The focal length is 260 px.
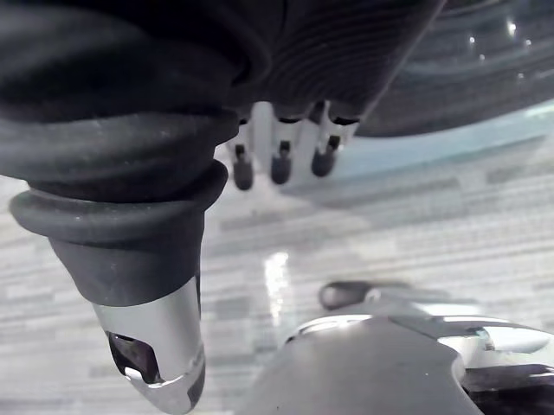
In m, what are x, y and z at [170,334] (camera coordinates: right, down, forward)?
(-0.028, 0.033, 0.074)

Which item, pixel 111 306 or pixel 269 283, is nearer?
pixel 111 306

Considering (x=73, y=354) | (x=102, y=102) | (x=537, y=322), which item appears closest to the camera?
(x=102, y=102)

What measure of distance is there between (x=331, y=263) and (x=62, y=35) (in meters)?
0.580

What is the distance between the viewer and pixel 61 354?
695 millimetres

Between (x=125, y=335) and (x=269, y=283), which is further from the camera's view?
(x=269, y=283)

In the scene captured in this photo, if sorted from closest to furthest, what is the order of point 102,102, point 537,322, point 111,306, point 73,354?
point 102,102, point 111,306, point 537,322, point 73,354

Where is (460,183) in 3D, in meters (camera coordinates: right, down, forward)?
(0.402, -0.072, 0.548)

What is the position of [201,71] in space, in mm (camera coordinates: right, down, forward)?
(-12, -27, 47)

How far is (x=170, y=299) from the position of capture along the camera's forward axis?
0.070m

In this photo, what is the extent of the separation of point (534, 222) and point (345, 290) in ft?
1.309

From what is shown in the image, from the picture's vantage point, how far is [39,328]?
0.719m

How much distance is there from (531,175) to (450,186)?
15.5 cm

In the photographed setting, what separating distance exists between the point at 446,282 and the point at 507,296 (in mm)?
115

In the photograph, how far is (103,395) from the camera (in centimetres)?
65.6

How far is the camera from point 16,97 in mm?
38

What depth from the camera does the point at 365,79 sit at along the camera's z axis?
0.273 feet

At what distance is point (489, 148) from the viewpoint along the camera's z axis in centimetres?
54.3

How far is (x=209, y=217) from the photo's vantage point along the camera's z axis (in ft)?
2.119

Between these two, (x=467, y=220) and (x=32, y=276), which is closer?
(x=467, y=220)

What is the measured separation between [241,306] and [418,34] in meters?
0.600

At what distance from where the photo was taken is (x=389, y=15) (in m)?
0.065

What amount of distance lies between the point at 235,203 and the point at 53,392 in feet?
2.323
